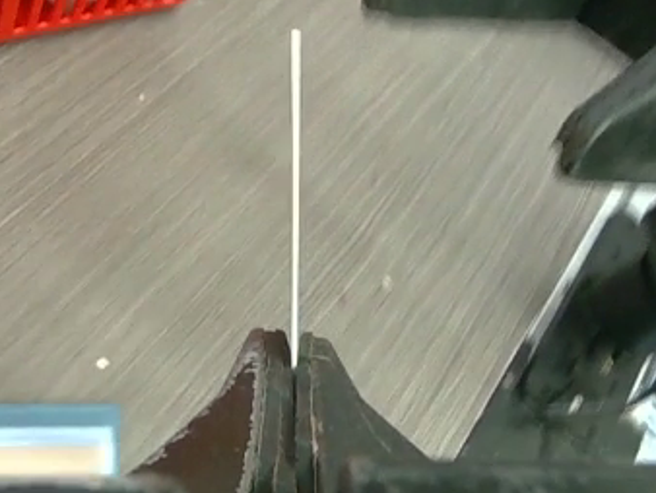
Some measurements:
Estimate depth: the point at (587, 125). Use m. No need to be exact.
~0.13 m
What distance separates the point at (241, 14) from the point at (39, 63) in m? No need to be exact.
~0.15 m
Judging from the image, how far is the point at (592, 377) from the point at (315, 284) in m? No need to be exact.
~0.20 m
Taking 0.7 m as the threshold, is the point at (0, 63) beyond it from the camera?
no
please estimate depth for the point at (592, 377)
Use m. No need to be exact.
~0.51 m
Say whether the point at (142, 39) is located less than 0.3 m from the camera that shot this.
no
Could you figure out which of the point at (241, 14) and the point at (39, 63) is farther away?
the point at (241, 14)
I'd like the distance from the camera to the point at (315, 284). Use m. No need to be exact.
~0.47 m
